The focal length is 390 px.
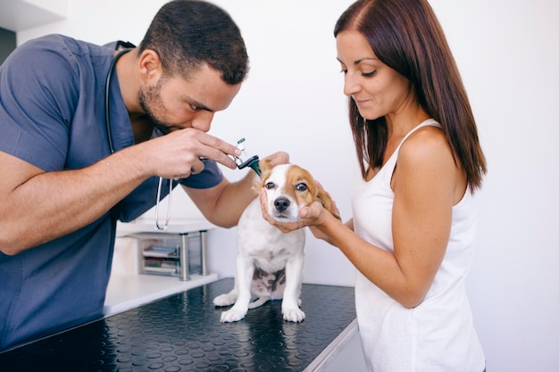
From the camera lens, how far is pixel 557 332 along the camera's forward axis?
50.9 inches

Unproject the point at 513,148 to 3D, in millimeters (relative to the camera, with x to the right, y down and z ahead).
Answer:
(798, -128, 1345)

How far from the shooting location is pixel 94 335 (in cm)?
104

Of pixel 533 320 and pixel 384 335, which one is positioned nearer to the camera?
pixel 384 335

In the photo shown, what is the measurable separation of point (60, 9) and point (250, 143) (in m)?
1.34

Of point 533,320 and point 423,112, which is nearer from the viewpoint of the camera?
point 423,112

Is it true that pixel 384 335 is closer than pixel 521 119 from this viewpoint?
Yes

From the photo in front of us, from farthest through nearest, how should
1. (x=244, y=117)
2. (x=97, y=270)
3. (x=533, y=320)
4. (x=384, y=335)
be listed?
(x=244, y=117) → (x=533, y=320) → (x=97, y=270) → (x=384, y=335)

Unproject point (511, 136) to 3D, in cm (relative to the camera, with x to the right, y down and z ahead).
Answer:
(79, -17, 134)

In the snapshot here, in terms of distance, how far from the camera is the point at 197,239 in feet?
6.00

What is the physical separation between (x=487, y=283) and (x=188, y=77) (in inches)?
47.4

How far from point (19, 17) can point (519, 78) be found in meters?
2.32

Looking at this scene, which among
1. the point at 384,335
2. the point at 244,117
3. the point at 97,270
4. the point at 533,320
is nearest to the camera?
the point at 384,335

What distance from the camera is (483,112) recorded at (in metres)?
1.38

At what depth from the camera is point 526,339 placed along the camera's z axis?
4.39 feet

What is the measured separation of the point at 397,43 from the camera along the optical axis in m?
0.79

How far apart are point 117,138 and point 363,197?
68 cm

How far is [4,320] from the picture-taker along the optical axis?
96 centimetres

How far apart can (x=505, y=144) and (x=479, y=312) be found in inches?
23.6

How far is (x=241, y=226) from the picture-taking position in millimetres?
1253

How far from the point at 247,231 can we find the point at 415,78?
670mm

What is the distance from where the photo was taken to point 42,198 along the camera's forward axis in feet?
2.67

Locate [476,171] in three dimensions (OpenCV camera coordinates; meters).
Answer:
(0.39, -0.03, 0.79)
